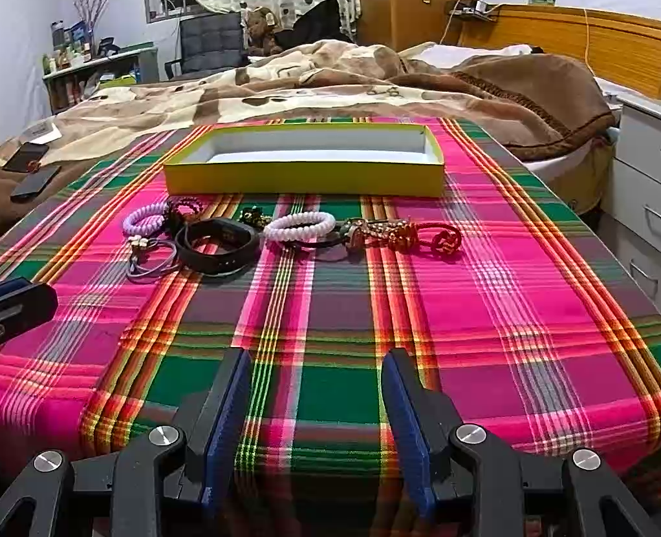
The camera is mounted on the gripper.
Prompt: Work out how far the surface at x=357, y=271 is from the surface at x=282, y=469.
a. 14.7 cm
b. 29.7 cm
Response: a

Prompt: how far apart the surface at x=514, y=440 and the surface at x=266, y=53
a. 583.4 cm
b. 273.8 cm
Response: b

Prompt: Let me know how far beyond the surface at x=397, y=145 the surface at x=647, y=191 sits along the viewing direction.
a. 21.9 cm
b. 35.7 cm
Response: a

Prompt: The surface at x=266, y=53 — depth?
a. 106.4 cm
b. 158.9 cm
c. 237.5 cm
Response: c

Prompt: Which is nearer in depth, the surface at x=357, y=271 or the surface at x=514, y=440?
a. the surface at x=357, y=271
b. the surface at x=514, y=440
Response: b

